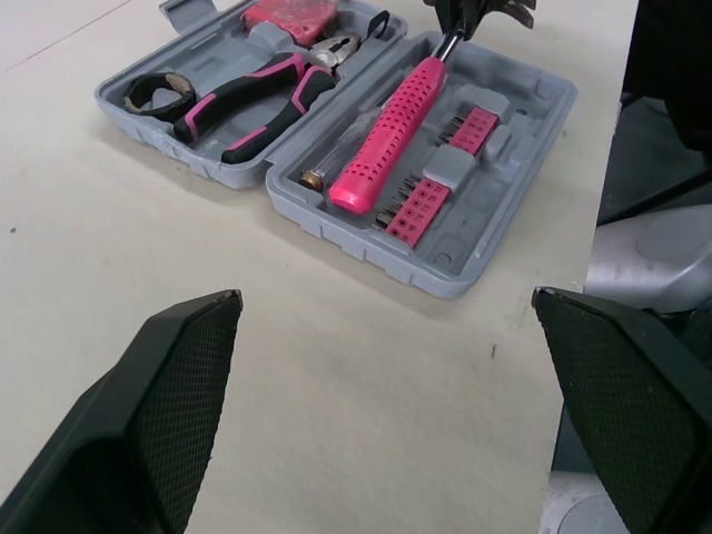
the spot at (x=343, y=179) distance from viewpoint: 20.9cm.
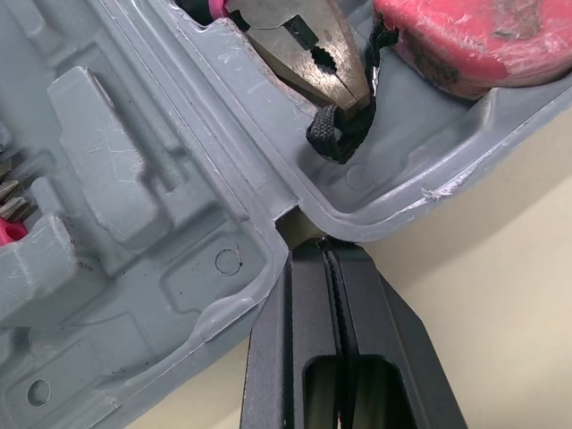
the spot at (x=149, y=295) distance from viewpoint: 10.5cm.
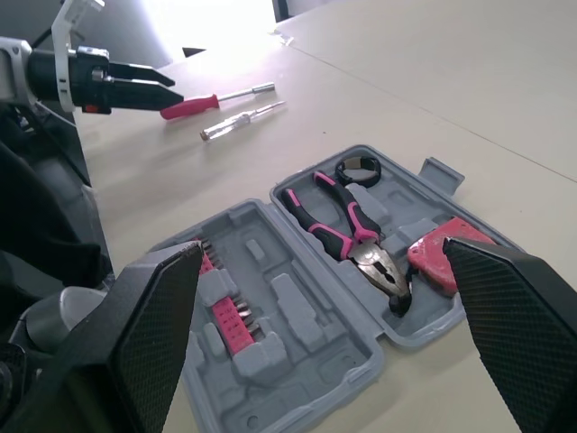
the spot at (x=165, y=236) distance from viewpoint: 36.1cm.
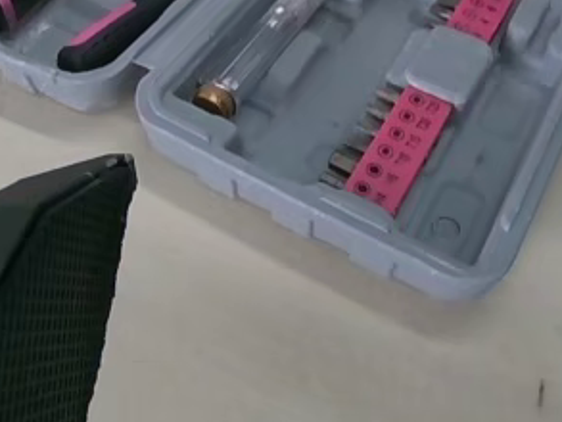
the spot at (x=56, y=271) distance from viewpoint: 7.9cm.
